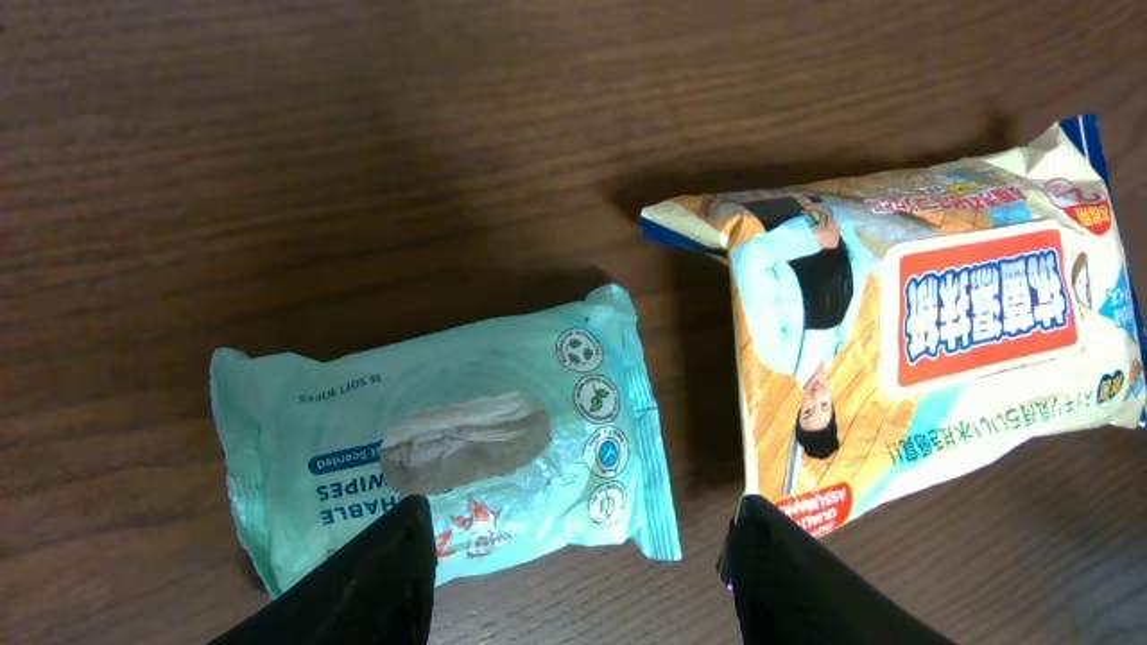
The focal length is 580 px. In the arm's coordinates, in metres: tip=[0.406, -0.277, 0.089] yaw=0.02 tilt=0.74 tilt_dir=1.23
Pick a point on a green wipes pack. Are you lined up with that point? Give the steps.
Green wipes pack: at (491, 414)
Spot straight below the gripper: (503, 501)
Gap right in the image ≈ -0.005 m
Gap up in the image ≈ 0.022 m
Image right, in the arm's axes = (cos(yaw), sin(yaw)) = (cos(0.02), sin(0.02)) = (1.000, 0.020)
Image up, in the arm's axes = (-sin(yaw), cos(yaw)) = (-0.020, 1.000)
Move = gap right × image right + gap up × image up = -0.005 × (1.000, 0.020) + 0.022 × (-0.020, 1.000) = (-0.005, 0.022) m
New position = tip + move = (0.406, -0.277) + (-0.005, 0.022) = (0.401, -0.255) m
Distance to move = √((-0.005)² + 0.022²) = 0.023 m
Lined up (within 0.02 m)? 0.023 ≥ 0.02, so no
